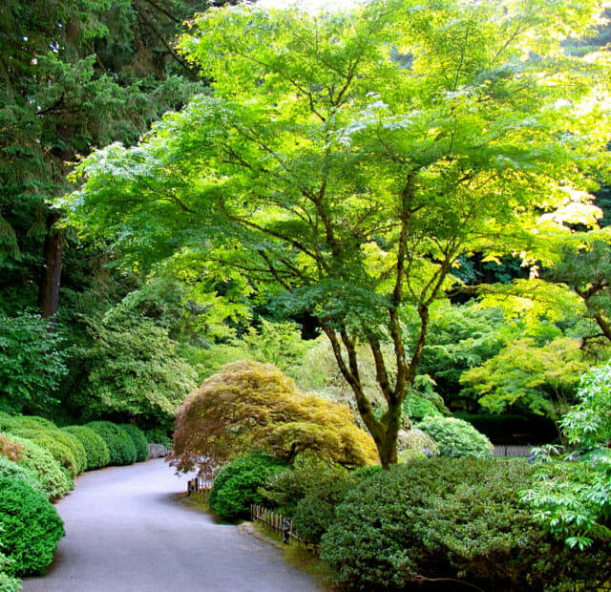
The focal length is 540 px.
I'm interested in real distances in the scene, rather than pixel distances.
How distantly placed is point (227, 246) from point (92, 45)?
13.3 meters

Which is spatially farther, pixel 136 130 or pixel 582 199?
pixel 136 130

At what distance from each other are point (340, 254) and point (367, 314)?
167 cm

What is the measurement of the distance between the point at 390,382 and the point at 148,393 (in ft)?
25.6

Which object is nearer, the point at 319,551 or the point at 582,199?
the point at 319,551

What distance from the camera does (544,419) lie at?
24.8 meters

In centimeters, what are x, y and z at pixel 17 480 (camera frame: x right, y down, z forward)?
(-322, 206, 606)

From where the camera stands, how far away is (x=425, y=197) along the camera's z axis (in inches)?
251

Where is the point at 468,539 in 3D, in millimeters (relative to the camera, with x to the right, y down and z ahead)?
(1306, 1949, 4348)

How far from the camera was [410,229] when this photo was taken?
23.8ft

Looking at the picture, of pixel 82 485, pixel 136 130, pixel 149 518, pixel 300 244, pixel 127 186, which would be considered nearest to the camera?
pixel 127 186

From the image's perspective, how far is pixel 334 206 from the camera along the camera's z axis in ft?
25.0

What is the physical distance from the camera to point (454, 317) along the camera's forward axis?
23016mm

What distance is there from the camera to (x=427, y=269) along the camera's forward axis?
8.69m

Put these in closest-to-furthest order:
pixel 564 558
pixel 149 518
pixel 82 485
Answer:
1. pixel 564 558
2. pixel 149 518
3. pixel 82 485

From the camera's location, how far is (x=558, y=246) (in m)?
7.72

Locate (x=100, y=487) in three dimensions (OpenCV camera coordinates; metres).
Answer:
(-4.67, 4.37, 12.37)

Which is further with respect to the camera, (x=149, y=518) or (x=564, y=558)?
(x=149, y=518)

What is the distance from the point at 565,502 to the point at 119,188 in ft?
17.9

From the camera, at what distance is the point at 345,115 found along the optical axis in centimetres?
628

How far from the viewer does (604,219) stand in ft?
94.1

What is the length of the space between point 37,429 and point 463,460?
32.0 feet

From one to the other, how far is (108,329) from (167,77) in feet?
27.1
